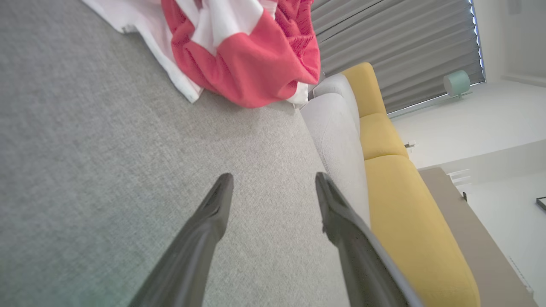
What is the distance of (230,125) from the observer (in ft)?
0.636

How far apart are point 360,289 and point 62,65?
0.164m

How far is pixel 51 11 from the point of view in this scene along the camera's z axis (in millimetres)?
99

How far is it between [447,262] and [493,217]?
0.952m

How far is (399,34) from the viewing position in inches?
112.17

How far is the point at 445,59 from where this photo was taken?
2811 millimetres

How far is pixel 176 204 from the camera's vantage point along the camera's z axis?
0.434 ft

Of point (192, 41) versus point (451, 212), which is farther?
point (451, 212)

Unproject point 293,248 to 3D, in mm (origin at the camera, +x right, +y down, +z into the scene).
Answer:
(22, 94, 228)

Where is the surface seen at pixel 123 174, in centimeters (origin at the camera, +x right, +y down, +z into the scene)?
(-8.2, 0.6, 11.1)

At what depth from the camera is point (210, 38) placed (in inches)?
4.86

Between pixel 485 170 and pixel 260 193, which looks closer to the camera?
pixel 260 193

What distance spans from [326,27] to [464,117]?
2183 mm

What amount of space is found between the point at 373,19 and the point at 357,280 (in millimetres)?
3725

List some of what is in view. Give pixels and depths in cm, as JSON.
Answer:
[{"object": "garment", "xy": [247, 51], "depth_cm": 12.6}]

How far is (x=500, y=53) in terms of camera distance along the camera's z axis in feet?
8.240

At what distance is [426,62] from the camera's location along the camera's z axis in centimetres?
289.7
